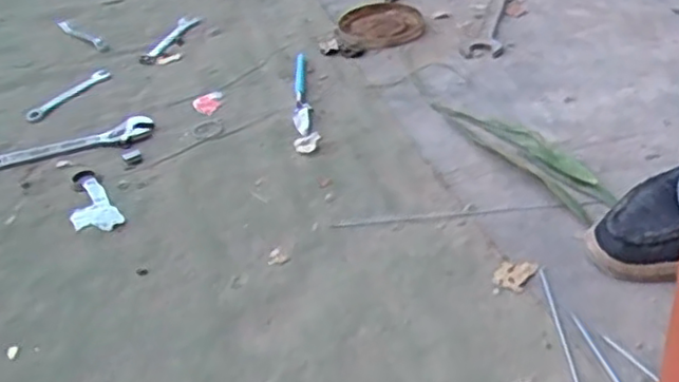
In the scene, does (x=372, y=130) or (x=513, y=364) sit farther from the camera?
(x=372, y=130)

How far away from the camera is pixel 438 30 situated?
1.027 meters

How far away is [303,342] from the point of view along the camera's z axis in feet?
1.924

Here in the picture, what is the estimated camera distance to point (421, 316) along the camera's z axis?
0.600m

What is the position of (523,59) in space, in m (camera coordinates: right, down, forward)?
(0.242, -0.173, 0.944)

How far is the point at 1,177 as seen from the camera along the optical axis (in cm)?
80.8

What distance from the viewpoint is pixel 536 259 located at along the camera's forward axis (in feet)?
2.087

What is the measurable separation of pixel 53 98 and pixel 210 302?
0.444m

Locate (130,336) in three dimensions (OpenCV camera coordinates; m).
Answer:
(-0.178, 0.123, 0.606)

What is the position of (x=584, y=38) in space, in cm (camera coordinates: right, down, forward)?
(33.6, -20.9, 98.2)

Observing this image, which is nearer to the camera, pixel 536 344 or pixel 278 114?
pixel 536 344

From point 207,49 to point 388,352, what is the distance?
63.3 cm

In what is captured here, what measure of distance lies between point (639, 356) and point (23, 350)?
497 millimetres

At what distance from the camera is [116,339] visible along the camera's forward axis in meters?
0.604

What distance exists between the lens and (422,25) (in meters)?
1.041

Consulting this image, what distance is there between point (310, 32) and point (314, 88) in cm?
16.0

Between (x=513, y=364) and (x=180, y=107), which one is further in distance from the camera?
(x=180, y=107)

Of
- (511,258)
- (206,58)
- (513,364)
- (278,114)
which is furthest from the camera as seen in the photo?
(206,58)

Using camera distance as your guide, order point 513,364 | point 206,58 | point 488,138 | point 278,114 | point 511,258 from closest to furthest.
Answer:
point 513,364, point 511,258, point 488,138, point 278,114, point 206,58

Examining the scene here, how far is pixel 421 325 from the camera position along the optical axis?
592mm

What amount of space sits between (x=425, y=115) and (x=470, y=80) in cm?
9.4

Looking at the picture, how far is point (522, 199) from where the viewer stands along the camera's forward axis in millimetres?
720

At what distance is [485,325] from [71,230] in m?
0.422
